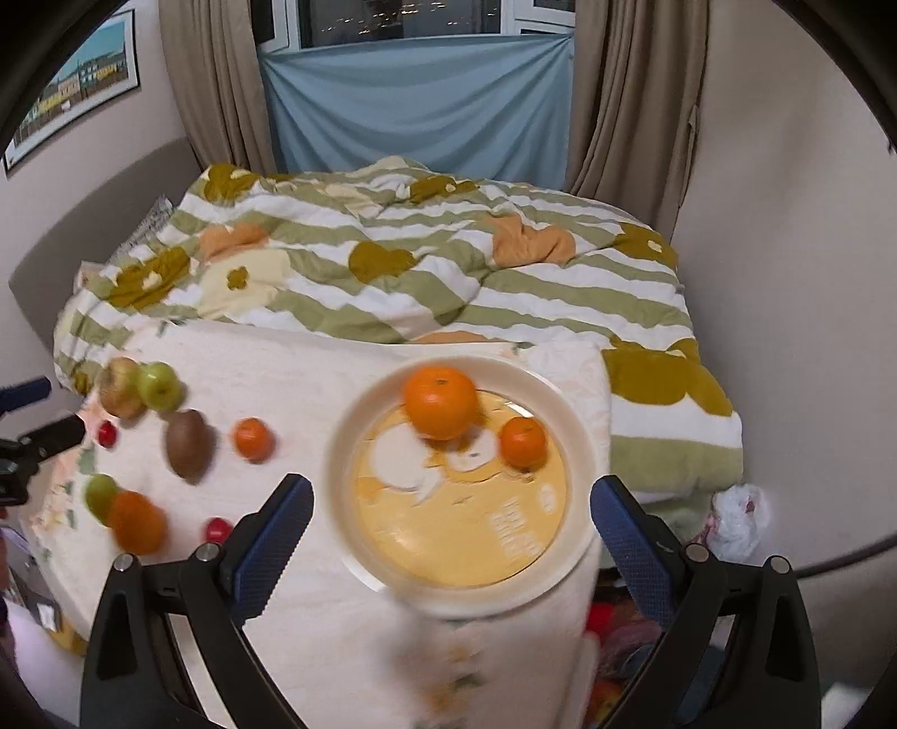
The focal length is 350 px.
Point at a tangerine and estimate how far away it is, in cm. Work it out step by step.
Position in the image: (440, 396)
Edges: (435, 366), (448, 440)
Size in the image = √((448 − 435)² + (440 − 366)²) = 75 px
Physical size ≈ 5.6 cm
Depth = focal length × physical size / size in the image = 350 × 5.6 / 75 = 26.1 cm
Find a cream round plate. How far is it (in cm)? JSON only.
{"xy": [496, 375], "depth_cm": 28.5}
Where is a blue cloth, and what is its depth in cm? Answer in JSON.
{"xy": [462, 105], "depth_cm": 102.7}
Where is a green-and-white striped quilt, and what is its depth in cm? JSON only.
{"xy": [618, 294], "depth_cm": 65.8}
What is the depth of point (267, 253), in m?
0.72
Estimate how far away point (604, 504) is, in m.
0.10
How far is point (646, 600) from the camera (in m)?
0.06
